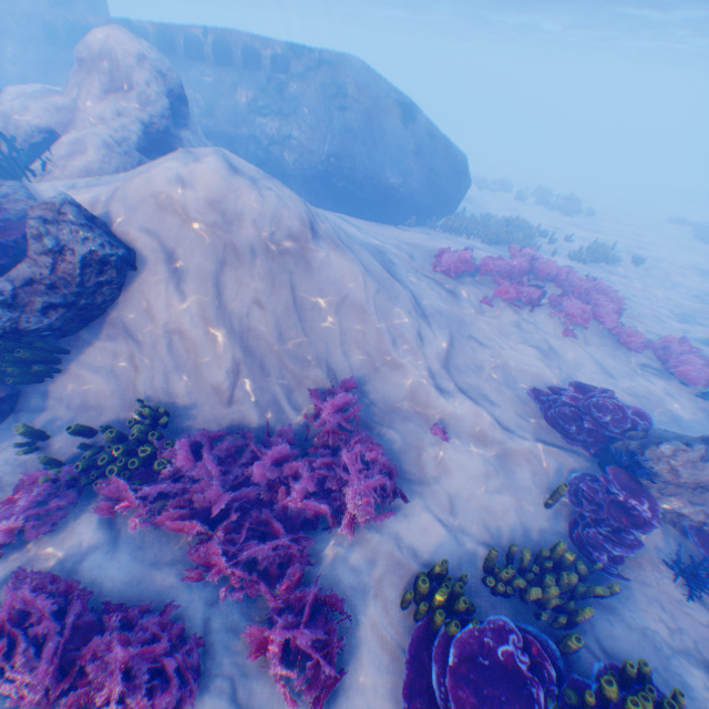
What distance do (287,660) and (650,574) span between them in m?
5.70

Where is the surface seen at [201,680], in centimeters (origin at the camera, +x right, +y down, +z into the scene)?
(-178, 379, 412)

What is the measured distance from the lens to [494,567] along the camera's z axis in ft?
17.1

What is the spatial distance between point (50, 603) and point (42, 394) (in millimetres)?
3655

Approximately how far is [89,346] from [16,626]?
4085 mm

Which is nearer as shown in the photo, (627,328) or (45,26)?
(627,328)

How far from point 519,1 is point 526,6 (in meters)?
1.49

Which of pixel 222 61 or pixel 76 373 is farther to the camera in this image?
pixel 222 61

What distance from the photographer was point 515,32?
135 feet

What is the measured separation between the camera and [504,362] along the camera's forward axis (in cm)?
934

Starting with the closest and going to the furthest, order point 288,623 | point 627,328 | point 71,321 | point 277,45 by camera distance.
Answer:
point 288,623 → point 71,321 → point 627,328 → point 277,45

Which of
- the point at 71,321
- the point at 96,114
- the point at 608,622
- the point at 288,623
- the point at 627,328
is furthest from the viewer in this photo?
the point at 627,328

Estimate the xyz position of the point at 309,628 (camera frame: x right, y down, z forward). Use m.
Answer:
(-0.55, 3.39, 4.38)

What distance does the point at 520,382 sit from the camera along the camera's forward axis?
8938 mm

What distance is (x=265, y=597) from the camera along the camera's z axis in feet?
16.0

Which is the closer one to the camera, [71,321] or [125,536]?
[125,536]

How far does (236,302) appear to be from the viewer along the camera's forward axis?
655 cm

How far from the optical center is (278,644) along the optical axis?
13.9 feet

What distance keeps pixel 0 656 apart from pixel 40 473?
2312 millimetres

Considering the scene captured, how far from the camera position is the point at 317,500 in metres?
5.47

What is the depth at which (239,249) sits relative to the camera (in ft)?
21.4

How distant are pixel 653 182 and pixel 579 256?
161 feet

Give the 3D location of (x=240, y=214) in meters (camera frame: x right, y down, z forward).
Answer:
(-2.12, -2.62, 6.63)
